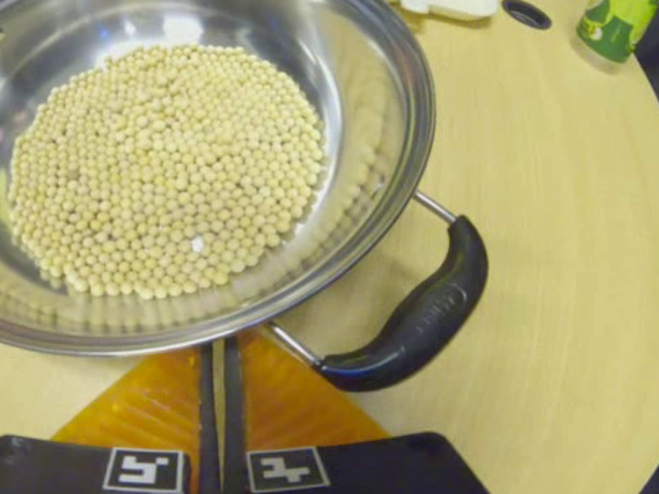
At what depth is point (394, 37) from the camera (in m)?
0.171

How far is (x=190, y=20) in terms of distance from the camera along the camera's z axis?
0.715ft

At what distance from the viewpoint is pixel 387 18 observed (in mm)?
173

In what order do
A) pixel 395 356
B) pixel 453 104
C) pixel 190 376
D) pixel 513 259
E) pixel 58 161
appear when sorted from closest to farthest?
pixel 190 376 < pixel 395 356 < pixel 58 161 < pixel 513 259 < pixel 453 104

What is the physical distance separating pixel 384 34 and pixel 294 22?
0.197 feet

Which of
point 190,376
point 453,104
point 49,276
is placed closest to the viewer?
point 190,376

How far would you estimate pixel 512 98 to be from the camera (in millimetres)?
284

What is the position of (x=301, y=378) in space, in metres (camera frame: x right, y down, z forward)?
(-0.006, 0.043, 0.120)

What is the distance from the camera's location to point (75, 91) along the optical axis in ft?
0.672

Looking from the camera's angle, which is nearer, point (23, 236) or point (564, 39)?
point (23, 236)

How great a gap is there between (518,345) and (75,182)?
244 millimetres

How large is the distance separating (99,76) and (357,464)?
0.252m

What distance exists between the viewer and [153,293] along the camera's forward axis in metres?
0.173

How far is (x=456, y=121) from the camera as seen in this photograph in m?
0.266

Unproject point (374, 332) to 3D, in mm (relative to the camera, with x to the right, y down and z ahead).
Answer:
(22, 45, 200)

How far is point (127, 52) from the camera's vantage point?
0.215m

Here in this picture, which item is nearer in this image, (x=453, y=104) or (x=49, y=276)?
(x=49, y=276)

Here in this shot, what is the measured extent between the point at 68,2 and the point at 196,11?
0.272ft

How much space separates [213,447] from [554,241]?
0.218 meters

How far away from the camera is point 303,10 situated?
19.8 cm

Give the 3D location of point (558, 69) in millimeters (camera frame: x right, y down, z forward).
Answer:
(210, -152, 311)

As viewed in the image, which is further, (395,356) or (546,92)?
(546,92)

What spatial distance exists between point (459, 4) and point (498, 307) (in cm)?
29.1
